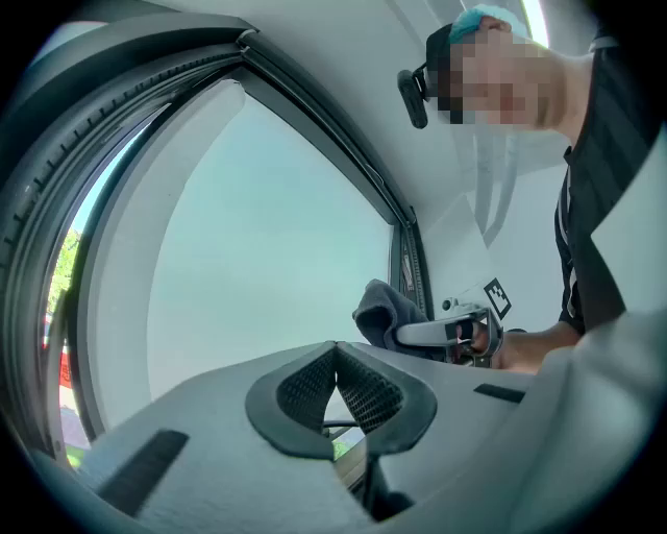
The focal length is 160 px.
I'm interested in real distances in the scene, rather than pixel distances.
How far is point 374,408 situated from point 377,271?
21.59 inches

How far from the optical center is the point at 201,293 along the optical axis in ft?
0.62

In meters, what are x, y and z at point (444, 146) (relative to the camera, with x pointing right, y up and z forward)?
(0.389, 0.419, 0.406)

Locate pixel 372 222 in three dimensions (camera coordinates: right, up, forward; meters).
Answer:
(0.152, 0.169, 0.595)

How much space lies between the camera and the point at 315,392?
0.270 ft

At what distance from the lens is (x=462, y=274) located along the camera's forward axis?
54.8 cm

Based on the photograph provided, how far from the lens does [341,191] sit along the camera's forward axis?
456 millimetres

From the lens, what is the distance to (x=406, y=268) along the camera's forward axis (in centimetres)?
66.5

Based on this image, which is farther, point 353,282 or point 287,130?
point 353,282

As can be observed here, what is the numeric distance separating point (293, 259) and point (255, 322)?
0.465ft

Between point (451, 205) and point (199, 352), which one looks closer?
point (199, 352)

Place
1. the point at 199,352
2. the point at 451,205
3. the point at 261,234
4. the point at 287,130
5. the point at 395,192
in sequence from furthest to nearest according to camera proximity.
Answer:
the point at 451,205
the point at 395,192
the point at 287,130
the point at 261,234
the point at 199,352

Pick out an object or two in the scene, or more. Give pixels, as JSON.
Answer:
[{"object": "cloth", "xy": [379, 308]}]

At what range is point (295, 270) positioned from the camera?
31.9 cm

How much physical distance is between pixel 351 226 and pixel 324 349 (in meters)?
0.43

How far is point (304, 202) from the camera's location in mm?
348

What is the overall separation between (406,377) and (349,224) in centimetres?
45.2

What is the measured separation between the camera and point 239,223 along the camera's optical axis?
23.8 cm
